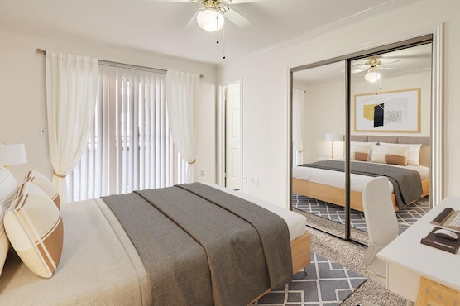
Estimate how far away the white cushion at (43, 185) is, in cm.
192.2
